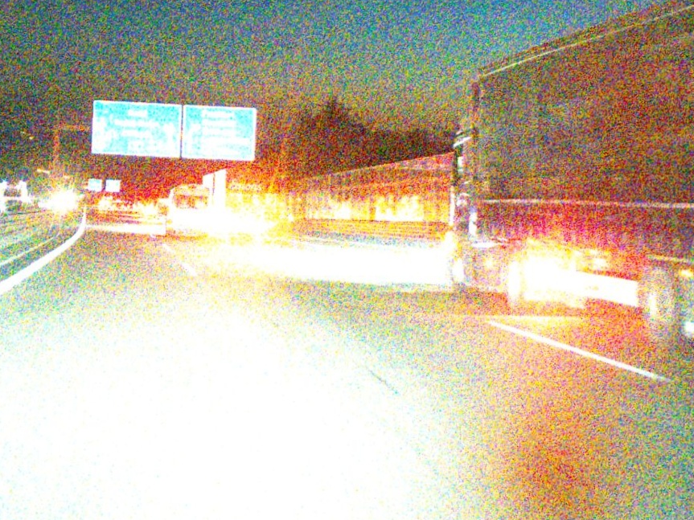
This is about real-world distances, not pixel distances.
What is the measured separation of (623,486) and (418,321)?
11073 millimetres

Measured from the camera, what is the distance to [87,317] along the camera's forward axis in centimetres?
1791

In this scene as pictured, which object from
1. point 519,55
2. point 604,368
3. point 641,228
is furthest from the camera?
point 519,55

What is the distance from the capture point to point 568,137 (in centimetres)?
1862

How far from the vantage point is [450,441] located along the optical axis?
883 cm

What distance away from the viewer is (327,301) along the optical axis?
2196 centimetres

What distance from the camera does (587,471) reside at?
795 centimetres

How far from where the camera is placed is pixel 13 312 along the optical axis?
18426mm

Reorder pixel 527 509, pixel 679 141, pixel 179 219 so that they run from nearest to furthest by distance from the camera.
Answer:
pixel 527 509 < pixel 679 141 < pixel 179 219

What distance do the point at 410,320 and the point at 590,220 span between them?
280 cm

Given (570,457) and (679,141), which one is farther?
(679,141)

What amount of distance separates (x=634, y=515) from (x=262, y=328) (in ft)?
34.3

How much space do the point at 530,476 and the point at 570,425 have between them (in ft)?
6.57

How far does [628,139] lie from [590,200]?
141cm

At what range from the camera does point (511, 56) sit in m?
21.4

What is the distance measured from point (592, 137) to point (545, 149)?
184cm

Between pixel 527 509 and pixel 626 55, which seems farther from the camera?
pixel 626 55

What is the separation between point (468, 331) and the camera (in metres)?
17.0

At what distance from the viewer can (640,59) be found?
16.1 m

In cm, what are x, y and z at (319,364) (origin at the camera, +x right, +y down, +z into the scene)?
(-28, 100, 1322)

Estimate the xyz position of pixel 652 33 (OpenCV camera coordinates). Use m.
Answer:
(3.61, -2.57, 15.79)

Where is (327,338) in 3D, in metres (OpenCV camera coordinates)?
(-0.24, 0.90, 15.70)

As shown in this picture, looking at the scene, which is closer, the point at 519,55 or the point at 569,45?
the point at 569,45
